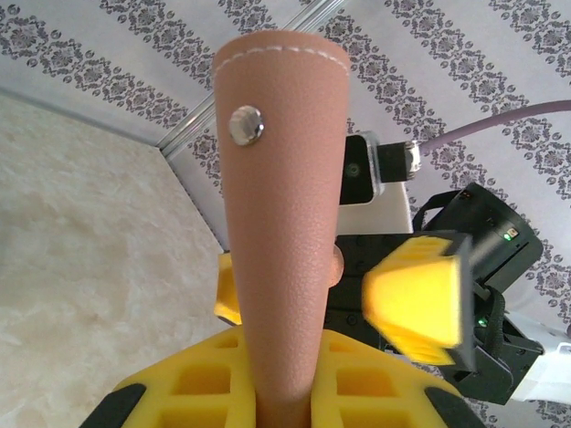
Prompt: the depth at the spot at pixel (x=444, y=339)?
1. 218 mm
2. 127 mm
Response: 2

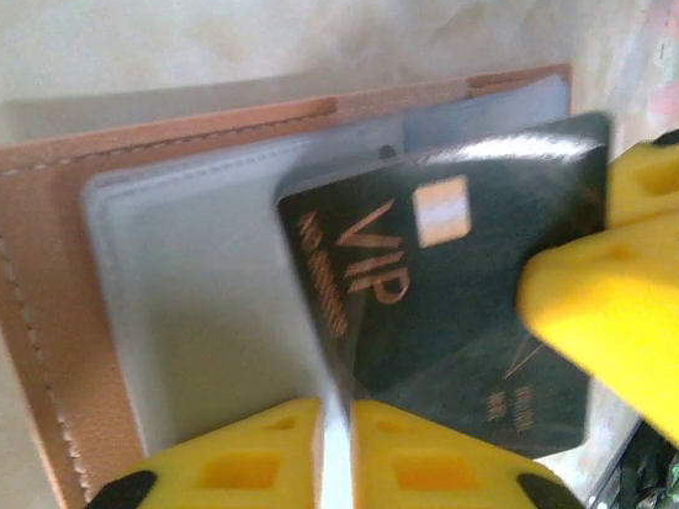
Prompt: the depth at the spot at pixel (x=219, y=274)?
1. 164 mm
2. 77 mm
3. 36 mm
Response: 2

